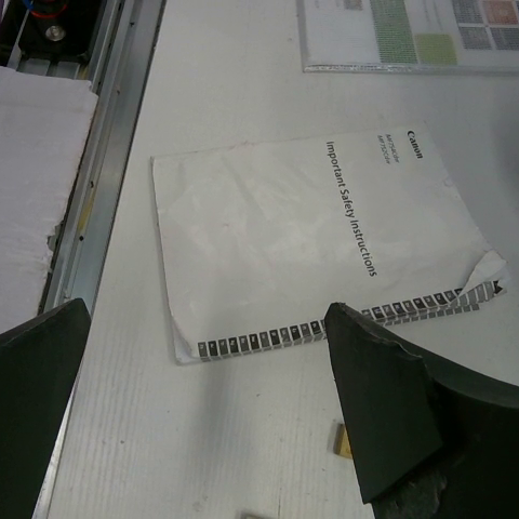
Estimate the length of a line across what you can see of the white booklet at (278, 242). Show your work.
Actual span ≈ 25.7 cm
Opposite edges: (164, 261), (468, 213)
Span in the image = √((468 − 164)² + (261 − 213)²) = 308 px
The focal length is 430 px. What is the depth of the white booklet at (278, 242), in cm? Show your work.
Depth = focal length × actual span / span in the image = 430 × 25.7 / 308 = 35.9 cm
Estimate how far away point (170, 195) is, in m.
0.361
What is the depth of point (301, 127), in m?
0.394
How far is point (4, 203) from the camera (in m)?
0.359
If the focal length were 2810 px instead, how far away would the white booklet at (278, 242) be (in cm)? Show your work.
Depth = focal length × actual span / span in the image = 2810 × 25.7 / 308 = 234.5 cm
